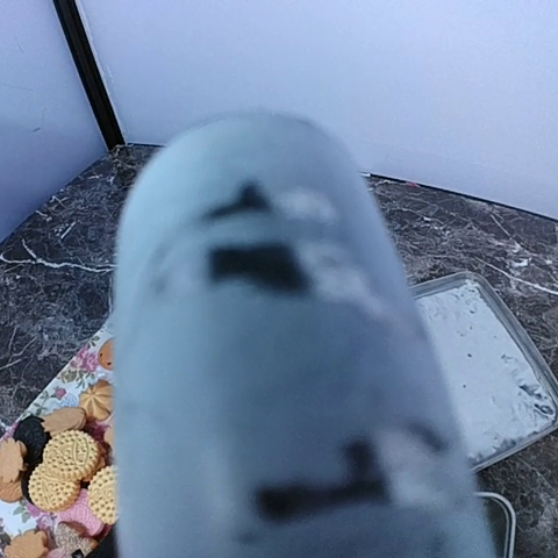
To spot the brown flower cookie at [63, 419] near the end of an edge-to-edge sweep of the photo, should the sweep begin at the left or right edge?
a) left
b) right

b)

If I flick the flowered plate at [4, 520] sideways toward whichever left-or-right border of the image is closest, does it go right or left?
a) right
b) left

b)

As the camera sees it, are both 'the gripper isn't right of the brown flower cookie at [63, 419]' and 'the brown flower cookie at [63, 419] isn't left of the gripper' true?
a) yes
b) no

b)

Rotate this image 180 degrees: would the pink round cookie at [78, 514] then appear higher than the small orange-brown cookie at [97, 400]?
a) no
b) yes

b)

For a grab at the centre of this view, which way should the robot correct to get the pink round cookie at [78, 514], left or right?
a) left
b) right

a)

